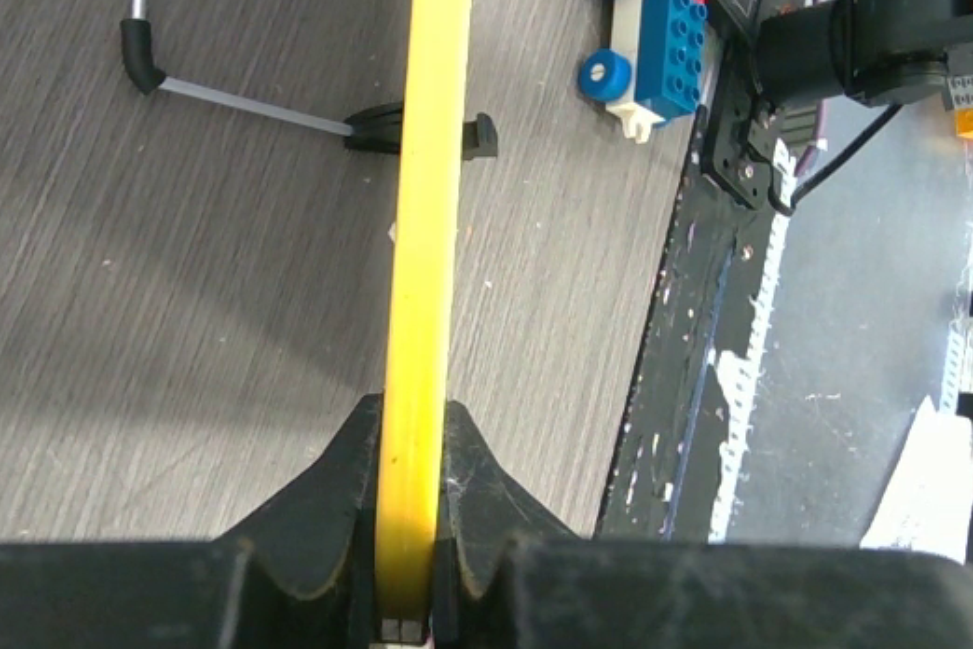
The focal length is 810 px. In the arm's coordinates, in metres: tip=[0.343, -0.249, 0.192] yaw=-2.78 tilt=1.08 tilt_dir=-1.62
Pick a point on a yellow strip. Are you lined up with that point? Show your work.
Yellow strip: at (409, 495)
Going straight down, the gripper lands at: (115, 394)
Error right in the image ≈ -0.032 m, after correcting for the viewing angle (in raw pixels, the point is right of the landing spot)
Error up in the image ≈ -0.006 m
Image right, in the arm's axes = (cos(yaw), sin(yaw)) = (cos(-2.78), sin(-2.78)) = (-0.935, -0.354)
Image up, in the arm's axes = (-sin(yaw), cos(yaw)) = (0.354, -0.935)
Move = error right * image right + error up * image up = -0.032 * (-0.935, -0.354) + (-0.006) * (0.354, -0.935) = (0.028, 0.017) m
Goal = tip + move = (0.343, -0.249) + (0.028, 0.017) = (0.371, -0.232) m
Distance to move = sqrt(0.028^2 + 0.017^2) = 0.033 m
Lined up (within 0.02 m)? 0.033 >= 0.02, so no
